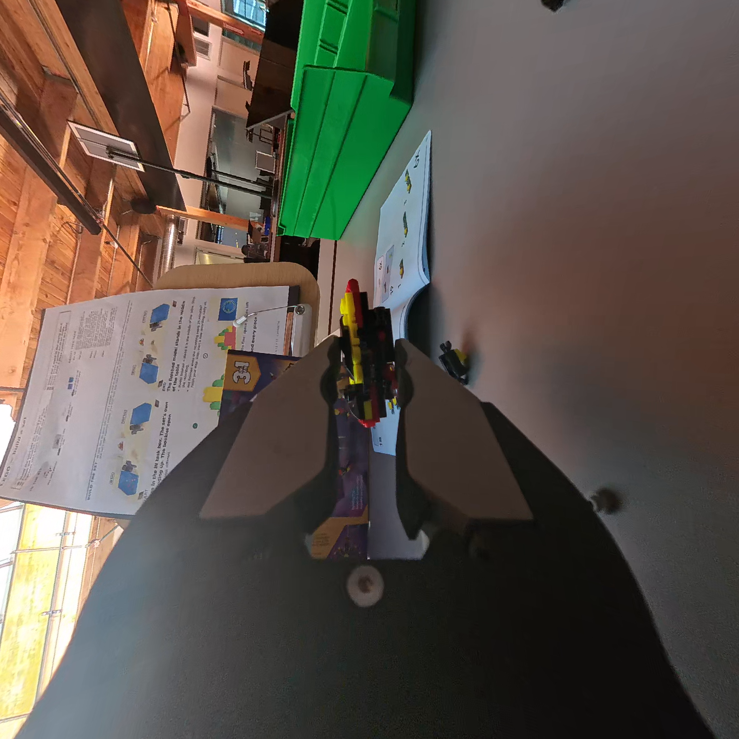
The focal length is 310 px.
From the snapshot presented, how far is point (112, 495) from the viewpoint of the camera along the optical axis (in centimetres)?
36.7

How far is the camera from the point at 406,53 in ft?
0.956

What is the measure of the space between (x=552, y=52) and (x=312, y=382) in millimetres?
189

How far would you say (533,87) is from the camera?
153 mm

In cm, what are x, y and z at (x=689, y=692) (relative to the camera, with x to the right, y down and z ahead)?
(8.4, 8.5, 8.2)

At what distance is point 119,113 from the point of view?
13.695ft

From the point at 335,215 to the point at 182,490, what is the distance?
0.468 metres

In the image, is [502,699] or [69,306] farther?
[69,306]

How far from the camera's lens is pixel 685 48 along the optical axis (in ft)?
0.315

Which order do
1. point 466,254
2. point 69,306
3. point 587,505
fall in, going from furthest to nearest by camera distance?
point 69,306, point 466,254, point 587,505

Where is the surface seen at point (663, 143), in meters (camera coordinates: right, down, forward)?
(0.094, -0.072, 0.099)

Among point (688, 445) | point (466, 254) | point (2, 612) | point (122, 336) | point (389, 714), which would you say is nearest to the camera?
point (389, 714)

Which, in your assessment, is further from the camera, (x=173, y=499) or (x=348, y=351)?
(x=348, y=351)

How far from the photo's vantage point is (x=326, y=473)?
0.073 metres

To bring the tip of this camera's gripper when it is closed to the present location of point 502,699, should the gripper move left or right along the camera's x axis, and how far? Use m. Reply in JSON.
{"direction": "right", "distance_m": 0.017}

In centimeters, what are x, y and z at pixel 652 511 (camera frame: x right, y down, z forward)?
(8.5, 4.2, 9.3)

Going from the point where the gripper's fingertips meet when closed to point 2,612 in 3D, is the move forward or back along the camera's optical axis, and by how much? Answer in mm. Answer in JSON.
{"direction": "forward", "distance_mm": 3796}

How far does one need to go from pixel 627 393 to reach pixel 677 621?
0.063 metres

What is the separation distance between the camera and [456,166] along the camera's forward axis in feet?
0.690

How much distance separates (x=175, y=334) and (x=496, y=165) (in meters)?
0.402

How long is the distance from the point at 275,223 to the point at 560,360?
12.198 feet

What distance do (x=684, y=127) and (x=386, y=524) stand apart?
0.899 ft

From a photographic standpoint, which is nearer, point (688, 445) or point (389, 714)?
point (389, 714)

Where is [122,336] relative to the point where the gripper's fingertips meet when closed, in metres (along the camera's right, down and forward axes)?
(-0.334, -0.029, 0.267)

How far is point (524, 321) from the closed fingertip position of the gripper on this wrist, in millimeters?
73

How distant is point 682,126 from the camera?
9.5cm

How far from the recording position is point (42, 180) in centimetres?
329.8
